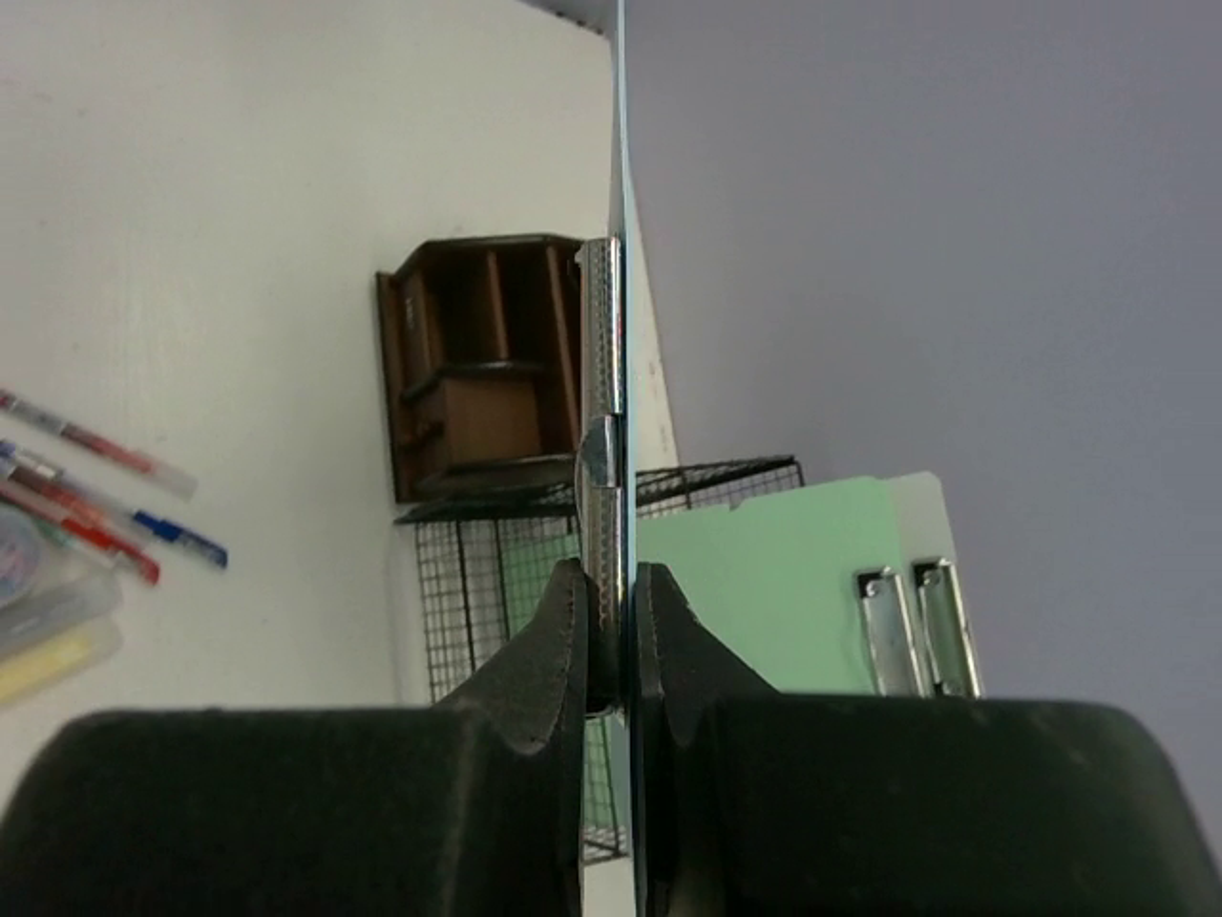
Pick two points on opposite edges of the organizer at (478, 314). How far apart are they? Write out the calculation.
Physical size ≈ 19.1 cm
Edge pixels: (476, 240), (491, 484)
Size in pixels = sqrt((491 - 476)^2 + (484 - 240)^2) = 244 px
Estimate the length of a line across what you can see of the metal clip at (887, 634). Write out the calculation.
Physical size ≈ 2.9 cm
Edge pixels: (868, 639), (914, 629)
Size in pixels = sqrt((914 - 868)^2 + (639 - 629)^2) = 47 px
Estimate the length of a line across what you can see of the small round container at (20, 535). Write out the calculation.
Physical size ≈ 4.6 cm
Edge pixels: (21, 514), (21, 597)
Size in pixels = 597 - 514 = 83 px
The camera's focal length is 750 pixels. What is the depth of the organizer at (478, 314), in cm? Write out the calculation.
Distance from the camera = focal length * physical size / size in pixels = 750 * 19.1 / 244 = 58.7 cm
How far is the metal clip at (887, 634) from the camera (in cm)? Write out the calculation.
Distance from the camera = focal length * physical size / size in pixels = 750 * 2.9 / 47 = 46.3 cm
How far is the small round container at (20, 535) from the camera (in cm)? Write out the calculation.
Distance from the camera = focal length * physical size / size in pixels = 750 * 4.6 / 83 = 41.6 cm
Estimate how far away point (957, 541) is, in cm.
59.1
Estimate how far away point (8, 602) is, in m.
0.412
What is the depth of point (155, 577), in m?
0.488
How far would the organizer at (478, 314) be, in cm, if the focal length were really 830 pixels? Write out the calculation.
Distance from the camera = focal length * physical size / size in pixels = 830 * 19.1 / 244 = 65.0 cm
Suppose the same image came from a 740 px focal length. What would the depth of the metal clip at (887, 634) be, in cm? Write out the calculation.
Distance from the camera = focal length * physical size / size in pixels = 740 * 2.9 / 47 = 45.7 cm
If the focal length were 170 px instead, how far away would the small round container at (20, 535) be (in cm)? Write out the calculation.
Distance from the camera = focal length * physical size / size in pixels = 170 * 4.6 / 83 = 9.4 cm
